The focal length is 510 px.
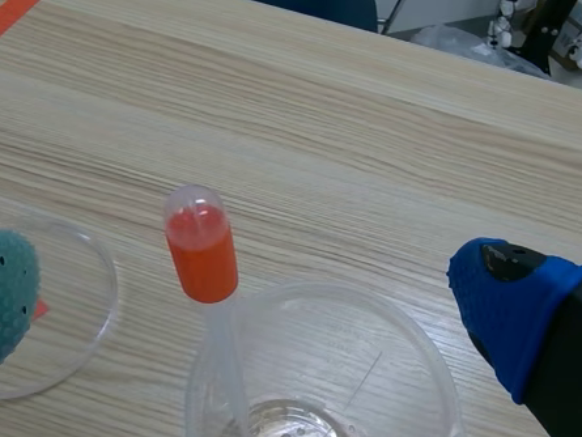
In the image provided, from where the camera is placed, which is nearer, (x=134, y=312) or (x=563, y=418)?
(x=563, y=418)

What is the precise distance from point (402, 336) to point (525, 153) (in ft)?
0.574

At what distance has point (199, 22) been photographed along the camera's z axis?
39.3cm

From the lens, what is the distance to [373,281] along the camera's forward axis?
27.4 centimetres

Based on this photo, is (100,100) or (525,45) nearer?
(100,100)

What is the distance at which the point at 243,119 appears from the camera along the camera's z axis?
336 millimetres

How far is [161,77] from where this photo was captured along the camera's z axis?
0.351 metres

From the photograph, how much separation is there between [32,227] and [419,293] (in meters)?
0.208

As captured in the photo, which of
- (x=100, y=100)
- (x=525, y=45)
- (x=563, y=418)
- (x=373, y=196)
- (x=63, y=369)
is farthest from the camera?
(x=525, y=45)

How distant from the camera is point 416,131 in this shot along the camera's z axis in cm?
35.0

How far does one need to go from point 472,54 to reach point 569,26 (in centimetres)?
39.0

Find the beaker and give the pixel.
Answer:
(395, 384)

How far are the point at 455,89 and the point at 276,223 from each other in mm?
188

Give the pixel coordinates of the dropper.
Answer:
[204, 259]

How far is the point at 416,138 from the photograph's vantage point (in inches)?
13.63

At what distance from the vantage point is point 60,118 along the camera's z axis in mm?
317

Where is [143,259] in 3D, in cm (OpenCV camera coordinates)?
(-7.6, 2.2, 26.5)

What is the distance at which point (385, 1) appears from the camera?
4.705ft

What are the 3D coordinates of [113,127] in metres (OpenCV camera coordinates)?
(-0.110, -0.056, 0.318)
